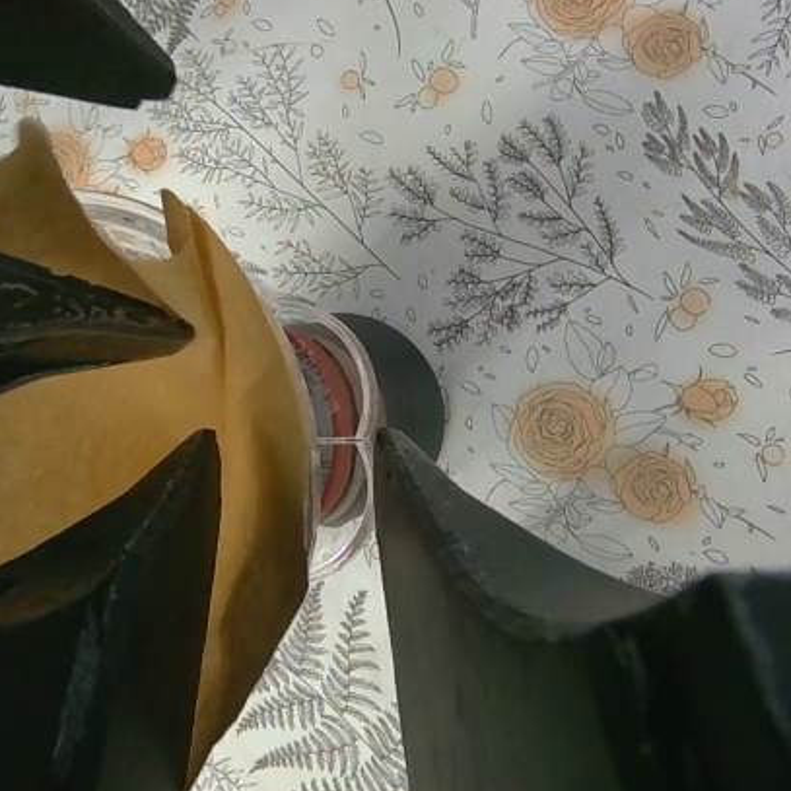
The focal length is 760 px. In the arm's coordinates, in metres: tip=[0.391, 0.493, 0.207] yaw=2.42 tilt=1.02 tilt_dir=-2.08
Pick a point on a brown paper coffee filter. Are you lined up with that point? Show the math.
Brown paper coffee filter: at (41, 482)
Going straight down, the gripper lands at: (292, 449)
Gap right in the image ≈ -0.057 m
Gap up in the image ≈ -0.008 m
Image right, in the arm's axes = (cos(yaw), sin(yaw)) = (cos(2.42), sin(2.42)) = (-0.751, 0.661)
Image up, in the arm's axes = (-sin(yaw), cos(yaw)) = (-0.661, -0.751)
Move = gap right × image right + gap up × image up = -0.057 × (-0.751, 0.661) + (-0.008) × (-0.661, -0.751) = (0.048, -0.032) m
New position = tip + move = (0.391, 0.493) + (0.048, -0.032) = (0.439, 0.461) m
Length of the move = √(0.048² + (-0.032)²) = 0.058 m
Lined up (within 0.02 m)? 0.058 ≥ 0.02, so no
